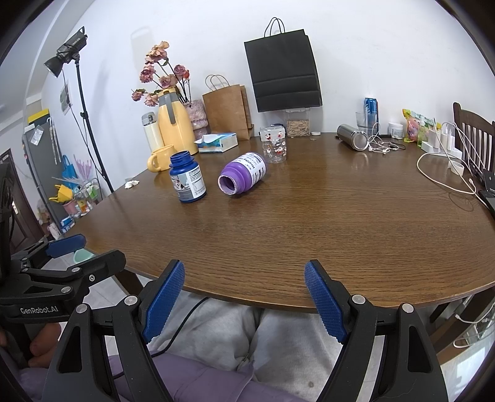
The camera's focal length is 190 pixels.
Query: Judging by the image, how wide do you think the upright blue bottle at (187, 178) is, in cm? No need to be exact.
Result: The true width of the upright blue bottle at (187, 178) is 6 centimetres.
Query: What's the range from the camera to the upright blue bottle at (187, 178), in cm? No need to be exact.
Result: The z-distance from the camera to the upright blue bottle at (187, 178) is 36 centimetres.
